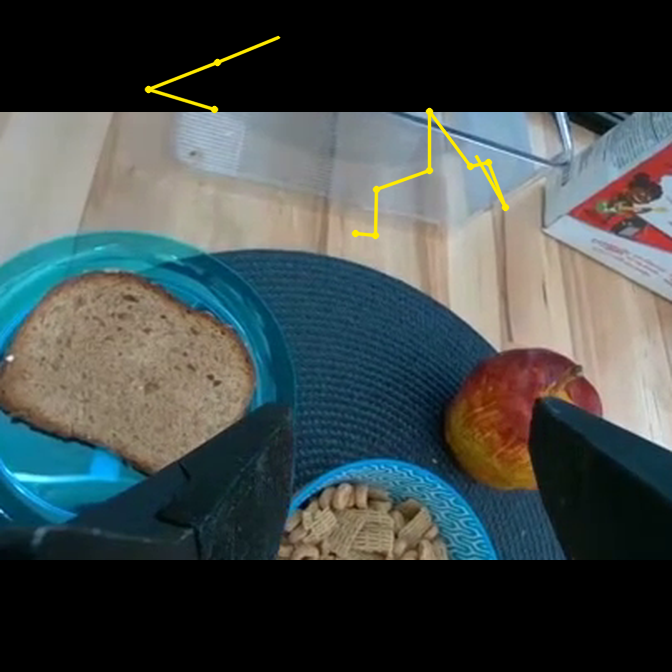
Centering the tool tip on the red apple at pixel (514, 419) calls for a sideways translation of 62 millimeters to the right.
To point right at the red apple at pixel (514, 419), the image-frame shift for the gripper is down.
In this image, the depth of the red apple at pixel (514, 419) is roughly 269 millimeters.
